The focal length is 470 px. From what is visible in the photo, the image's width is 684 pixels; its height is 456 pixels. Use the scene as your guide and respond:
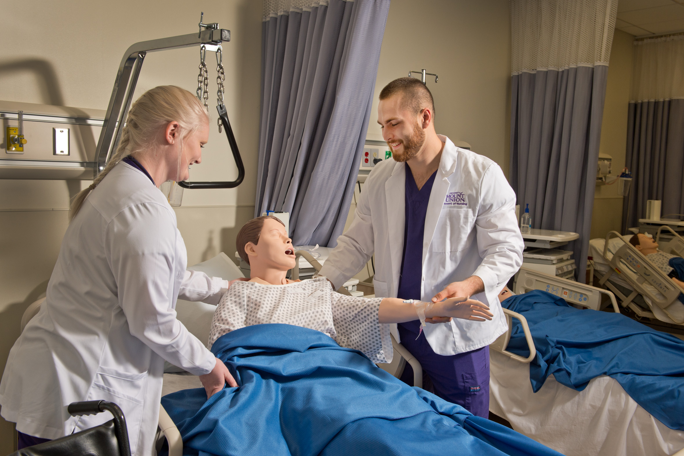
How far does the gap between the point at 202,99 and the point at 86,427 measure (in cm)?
148

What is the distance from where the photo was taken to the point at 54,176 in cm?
205

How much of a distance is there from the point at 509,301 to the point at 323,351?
185 cm

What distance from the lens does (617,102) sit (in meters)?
5.73

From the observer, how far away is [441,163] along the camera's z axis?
6.07ft

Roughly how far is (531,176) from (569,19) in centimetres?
137

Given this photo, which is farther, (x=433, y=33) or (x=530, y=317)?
(x=433, y=33)

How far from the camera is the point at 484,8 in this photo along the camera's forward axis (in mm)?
4323

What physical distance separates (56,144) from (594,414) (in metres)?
2.67

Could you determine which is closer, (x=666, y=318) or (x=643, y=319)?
(x=666, y=318)

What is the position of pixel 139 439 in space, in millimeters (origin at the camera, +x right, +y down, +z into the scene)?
(-510, 535, 1190)

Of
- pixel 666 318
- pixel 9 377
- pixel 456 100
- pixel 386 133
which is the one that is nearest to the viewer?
pixel 9 377

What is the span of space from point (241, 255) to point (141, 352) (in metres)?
0.90

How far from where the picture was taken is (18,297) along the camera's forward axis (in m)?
2.10

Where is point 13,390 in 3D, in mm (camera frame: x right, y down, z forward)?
(-781, 386, 1122)

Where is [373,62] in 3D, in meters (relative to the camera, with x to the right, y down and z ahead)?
(0.16, -0.86, 2.45)

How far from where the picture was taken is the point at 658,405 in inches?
78.1

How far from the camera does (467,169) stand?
182 centimetres

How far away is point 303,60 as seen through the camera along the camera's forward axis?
2.64 m

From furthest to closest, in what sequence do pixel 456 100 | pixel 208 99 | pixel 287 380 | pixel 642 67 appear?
pixel 642 67 → pixel 456 100 → pixel 208 99 → pixel 287 380

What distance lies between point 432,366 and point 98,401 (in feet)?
3.98

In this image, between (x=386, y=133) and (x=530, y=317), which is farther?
(x=530, y=317)

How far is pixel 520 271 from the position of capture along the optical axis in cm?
352
